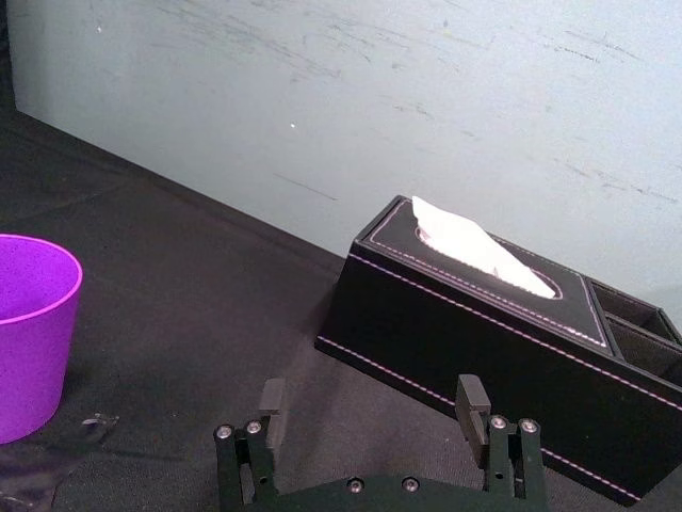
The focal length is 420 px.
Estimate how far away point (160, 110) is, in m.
0.753
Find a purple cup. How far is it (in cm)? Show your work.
Position in the image: (41, 276)
Edges: (41, 240), (41, 426)
Size in the image = 426 - 240 = 186 px
Real size ~ 9.0 cm
Distance = focal length * real size / size in the image = 420 * 9.0 / 186 = 20.3 cm
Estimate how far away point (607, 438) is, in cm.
25.8
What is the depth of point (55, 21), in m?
0.759
